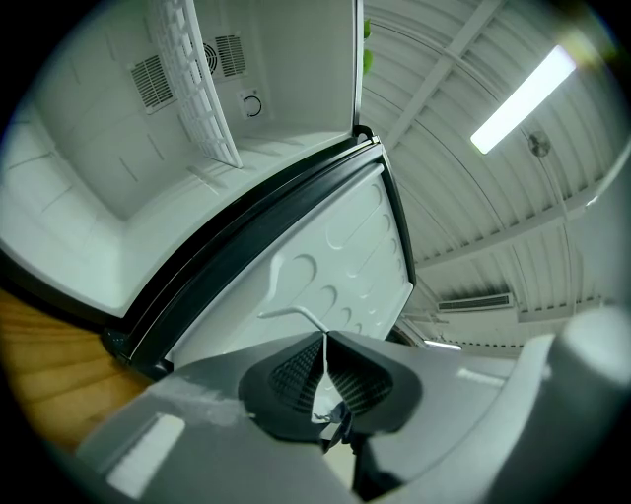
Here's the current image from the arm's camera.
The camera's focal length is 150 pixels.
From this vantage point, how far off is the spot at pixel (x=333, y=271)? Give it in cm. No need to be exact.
20 centimeters
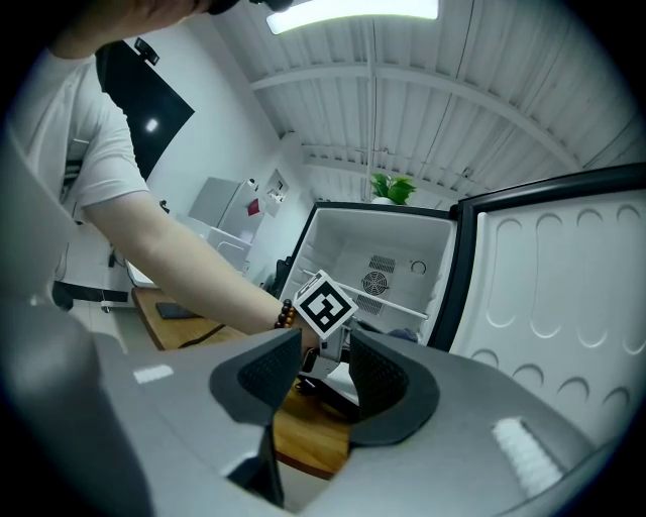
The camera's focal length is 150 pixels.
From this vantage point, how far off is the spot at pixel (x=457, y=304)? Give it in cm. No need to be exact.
17 centimeters
